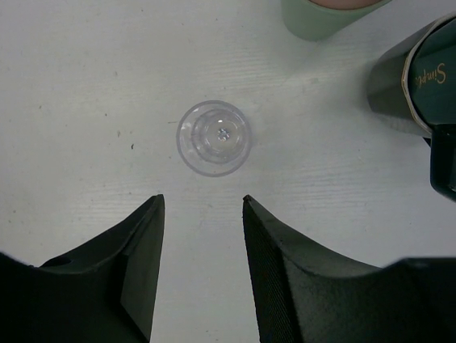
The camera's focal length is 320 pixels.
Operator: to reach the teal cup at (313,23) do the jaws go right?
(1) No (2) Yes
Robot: 2
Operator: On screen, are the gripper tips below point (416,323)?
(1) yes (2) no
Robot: 2
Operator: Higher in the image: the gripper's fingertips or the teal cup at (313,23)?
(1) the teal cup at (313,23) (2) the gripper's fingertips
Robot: 1
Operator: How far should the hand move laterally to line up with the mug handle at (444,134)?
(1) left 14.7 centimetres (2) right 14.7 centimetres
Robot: 2
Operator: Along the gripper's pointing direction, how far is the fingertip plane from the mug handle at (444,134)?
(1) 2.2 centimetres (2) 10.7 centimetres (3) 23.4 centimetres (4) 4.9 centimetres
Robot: 4
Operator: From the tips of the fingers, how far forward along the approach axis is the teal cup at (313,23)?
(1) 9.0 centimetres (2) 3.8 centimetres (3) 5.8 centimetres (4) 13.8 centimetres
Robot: 4
